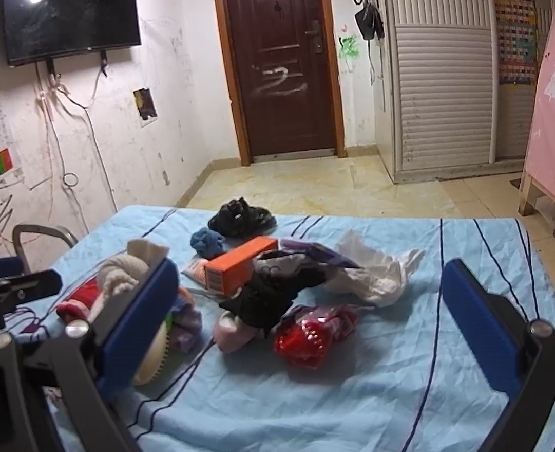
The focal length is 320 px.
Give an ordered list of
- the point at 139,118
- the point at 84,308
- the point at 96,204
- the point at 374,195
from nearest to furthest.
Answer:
the point at 84,308 < the point at 96,204 < the point at 139,118 < the point at 374,195

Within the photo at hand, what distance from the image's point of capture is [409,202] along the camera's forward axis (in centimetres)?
180.5

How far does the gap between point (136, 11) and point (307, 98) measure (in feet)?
4.97

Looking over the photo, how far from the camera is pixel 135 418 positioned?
182mm

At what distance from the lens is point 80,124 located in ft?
3.88

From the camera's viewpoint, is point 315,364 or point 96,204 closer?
point 315,364

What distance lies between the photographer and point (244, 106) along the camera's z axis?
99.16 inches

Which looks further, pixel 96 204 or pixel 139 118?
pixel 139 118

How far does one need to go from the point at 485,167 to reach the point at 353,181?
0.97 metres

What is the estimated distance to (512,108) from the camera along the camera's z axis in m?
1.63

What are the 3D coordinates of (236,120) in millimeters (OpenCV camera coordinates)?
(-356, -876, 2538)

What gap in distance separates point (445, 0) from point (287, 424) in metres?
2.09

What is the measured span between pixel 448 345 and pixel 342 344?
8.1 centimetres

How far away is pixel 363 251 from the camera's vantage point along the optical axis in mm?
261

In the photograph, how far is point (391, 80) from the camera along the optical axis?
1.67 metres

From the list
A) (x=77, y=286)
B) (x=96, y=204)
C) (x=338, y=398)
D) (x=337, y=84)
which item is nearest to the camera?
(x=338, y=398)

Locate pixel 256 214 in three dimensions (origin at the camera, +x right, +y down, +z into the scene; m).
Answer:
(-0.024, -0.013, 0.378)

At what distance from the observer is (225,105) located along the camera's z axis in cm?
249.6

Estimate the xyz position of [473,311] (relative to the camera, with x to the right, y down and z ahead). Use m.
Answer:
(0.060, 0.029, 0.083)

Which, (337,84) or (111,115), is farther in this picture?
(337,84)

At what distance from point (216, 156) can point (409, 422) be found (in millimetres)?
2764

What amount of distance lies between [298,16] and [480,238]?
7.931 ft

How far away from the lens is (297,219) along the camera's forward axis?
15.35 inches
